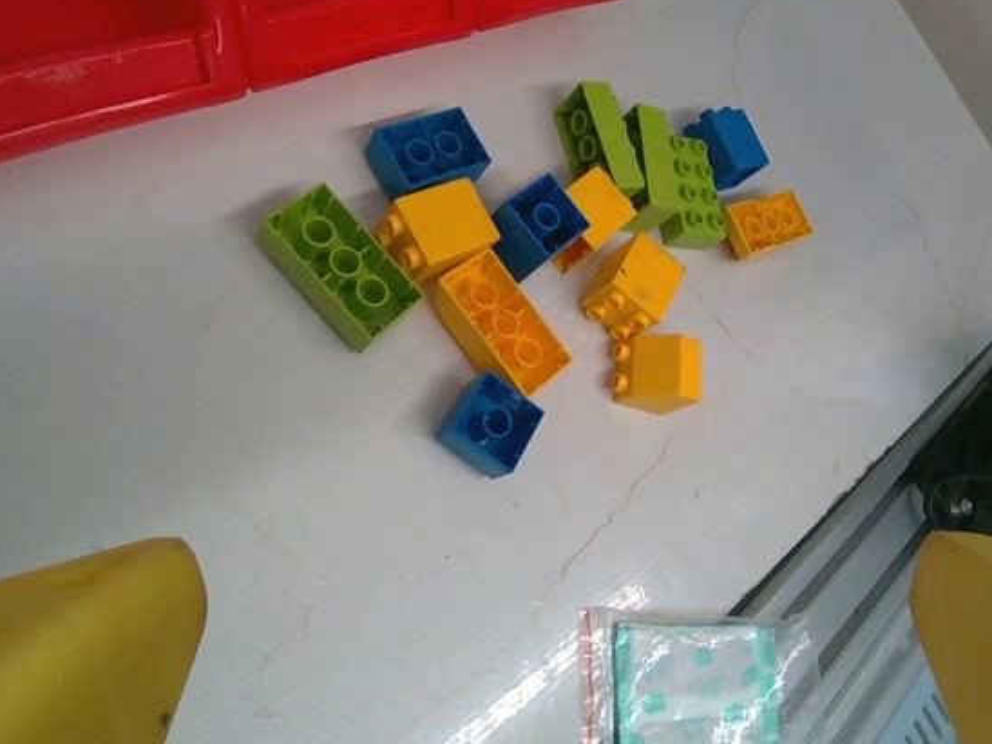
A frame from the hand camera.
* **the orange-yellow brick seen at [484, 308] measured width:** 3.7 cm
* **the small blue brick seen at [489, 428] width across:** 3.5 cm
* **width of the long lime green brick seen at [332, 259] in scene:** 3.7 cm
